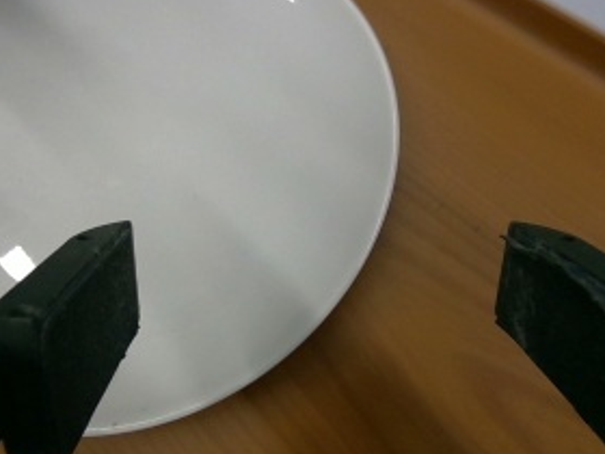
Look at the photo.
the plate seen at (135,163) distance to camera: 180 mm
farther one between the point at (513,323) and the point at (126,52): the point at (126,52)
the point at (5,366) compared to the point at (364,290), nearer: the point at (5,366)
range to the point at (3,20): 201 mm
